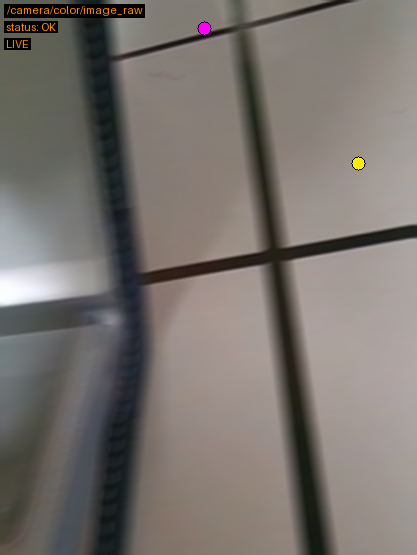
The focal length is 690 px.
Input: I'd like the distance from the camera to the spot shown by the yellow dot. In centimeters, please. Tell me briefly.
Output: Roughly 16.0 centimeters from the viewpoint.
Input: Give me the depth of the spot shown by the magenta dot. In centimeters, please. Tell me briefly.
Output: Its depth is about 22.1 centimeters.
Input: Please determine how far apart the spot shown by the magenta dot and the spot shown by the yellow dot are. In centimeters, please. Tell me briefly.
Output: Best guess: 8.6 centimeters.
